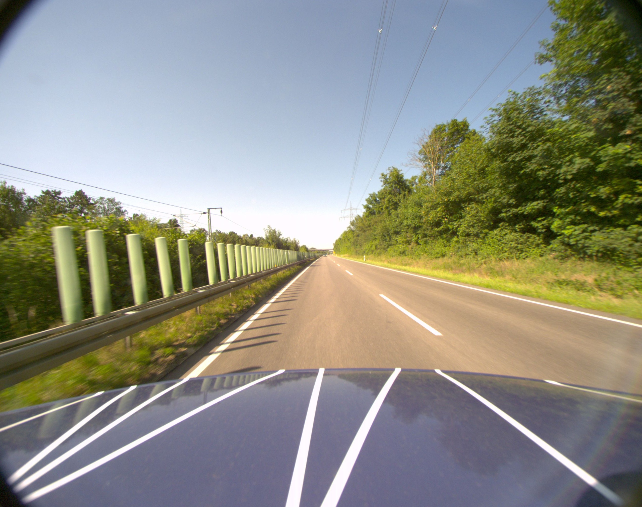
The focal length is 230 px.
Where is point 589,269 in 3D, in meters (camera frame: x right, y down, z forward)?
(9.59, 0.49, 8.10)

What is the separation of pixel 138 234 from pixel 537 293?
14219 millimetres

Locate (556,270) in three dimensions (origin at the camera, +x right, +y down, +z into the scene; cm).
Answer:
(979, 60, 941)

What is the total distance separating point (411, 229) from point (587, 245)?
57.5 feet

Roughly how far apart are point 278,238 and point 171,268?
2080cm

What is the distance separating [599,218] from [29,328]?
15.5 meters

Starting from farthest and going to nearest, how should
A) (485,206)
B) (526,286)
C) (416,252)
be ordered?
(416,252) > (485,206) > (526,286)

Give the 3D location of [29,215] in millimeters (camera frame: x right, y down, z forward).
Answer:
(-34875, -4784, 26846)

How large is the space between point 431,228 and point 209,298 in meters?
20.5

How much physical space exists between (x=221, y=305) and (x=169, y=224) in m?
69.1

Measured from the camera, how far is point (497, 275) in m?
11.0

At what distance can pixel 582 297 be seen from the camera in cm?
720

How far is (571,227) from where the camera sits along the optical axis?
9.38 metres

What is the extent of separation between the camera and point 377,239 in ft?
143

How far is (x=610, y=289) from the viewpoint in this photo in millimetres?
6655

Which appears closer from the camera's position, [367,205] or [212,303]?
[212,303]

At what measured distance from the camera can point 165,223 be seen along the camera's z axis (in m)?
61.3

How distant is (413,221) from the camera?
22.6 metres

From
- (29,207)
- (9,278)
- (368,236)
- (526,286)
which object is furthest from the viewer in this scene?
(368,236)

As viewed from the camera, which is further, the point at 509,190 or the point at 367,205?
the point at 367,205

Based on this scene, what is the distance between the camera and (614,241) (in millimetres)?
7251

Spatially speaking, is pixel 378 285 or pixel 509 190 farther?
pixel 509 190

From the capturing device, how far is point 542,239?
440 inches
